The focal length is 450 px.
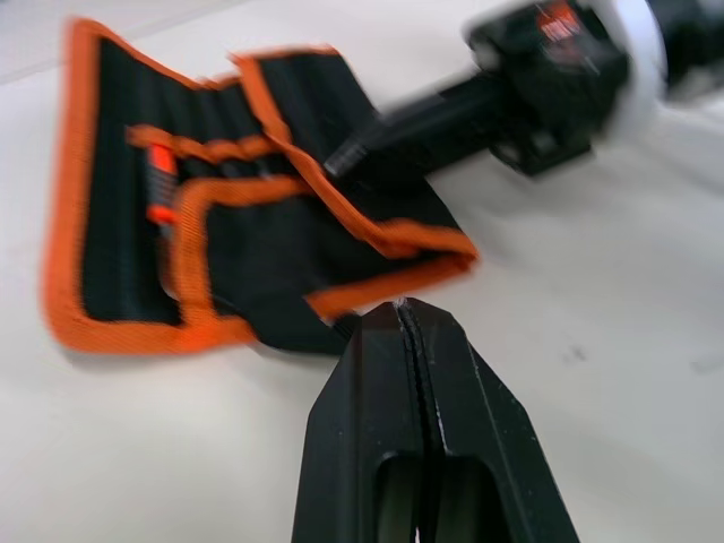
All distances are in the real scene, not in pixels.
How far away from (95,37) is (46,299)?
0.140 metres

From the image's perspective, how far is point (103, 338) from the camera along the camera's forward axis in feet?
0.468

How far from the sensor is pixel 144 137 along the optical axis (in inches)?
7.54

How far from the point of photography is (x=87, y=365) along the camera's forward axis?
0.467 ft

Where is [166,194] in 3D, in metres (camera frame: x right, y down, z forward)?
(-0.077, -0.030, 0.176)

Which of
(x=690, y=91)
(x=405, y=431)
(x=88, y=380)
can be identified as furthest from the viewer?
(x=690, y=91)

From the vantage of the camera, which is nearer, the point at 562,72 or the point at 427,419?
the point at 427,419

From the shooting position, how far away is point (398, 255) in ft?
0.555

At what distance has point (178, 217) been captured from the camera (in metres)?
0.164

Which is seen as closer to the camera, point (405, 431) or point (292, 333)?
point (405, 431)

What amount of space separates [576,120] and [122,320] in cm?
17.3

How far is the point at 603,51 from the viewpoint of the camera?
0.151 metres

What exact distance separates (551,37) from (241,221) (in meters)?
0.129

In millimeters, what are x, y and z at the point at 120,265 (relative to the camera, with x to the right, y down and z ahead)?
(-85, -2, 157)

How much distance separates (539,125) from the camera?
16.9cm

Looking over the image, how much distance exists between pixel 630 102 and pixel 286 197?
13.5 cm

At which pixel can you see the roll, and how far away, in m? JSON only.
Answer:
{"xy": [226, 205], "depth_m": 0.171}

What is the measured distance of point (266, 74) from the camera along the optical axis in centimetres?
22.1
